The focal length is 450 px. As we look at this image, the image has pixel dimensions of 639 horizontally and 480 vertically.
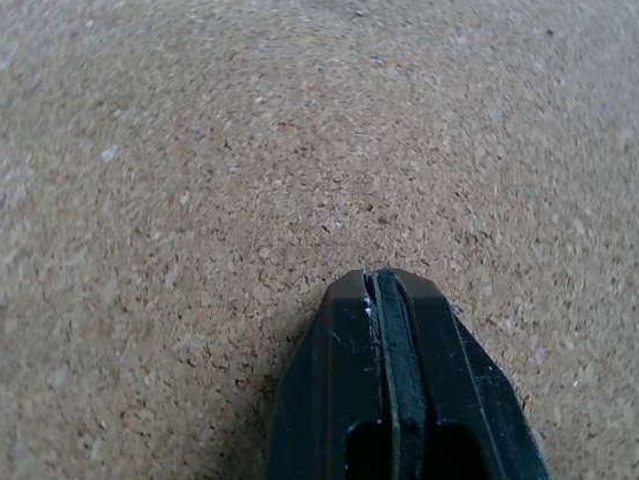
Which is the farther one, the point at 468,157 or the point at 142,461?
the point at 468,157

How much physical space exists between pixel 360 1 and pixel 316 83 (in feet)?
0.150

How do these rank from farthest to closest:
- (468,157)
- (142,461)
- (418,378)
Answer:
(468,157) → (142,461) → (418,378)

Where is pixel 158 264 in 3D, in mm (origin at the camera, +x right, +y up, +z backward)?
(-37, -6, -106)

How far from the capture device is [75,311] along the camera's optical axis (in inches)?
3.89

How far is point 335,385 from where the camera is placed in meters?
0.062

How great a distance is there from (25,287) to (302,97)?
0.288 ft

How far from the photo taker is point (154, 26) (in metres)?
0.145

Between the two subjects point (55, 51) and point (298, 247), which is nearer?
point (298, 247)

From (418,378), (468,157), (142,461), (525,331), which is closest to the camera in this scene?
(418,378)

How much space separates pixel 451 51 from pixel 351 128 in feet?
0.173

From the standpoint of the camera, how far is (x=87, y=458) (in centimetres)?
8.5

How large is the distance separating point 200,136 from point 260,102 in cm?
2.1

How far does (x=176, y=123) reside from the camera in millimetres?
126

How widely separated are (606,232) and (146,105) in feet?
0.440

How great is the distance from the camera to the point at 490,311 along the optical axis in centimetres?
10.8

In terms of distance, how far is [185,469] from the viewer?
3.39 inches

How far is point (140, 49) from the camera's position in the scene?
139 millimetres

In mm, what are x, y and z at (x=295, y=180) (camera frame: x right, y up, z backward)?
(-6, 16, -121)

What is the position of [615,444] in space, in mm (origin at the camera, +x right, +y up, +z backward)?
(65, -45, -95)

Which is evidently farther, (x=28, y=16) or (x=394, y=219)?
(x=28, y=16)

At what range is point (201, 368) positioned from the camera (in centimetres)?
9.5

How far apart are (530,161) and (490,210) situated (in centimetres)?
2.5
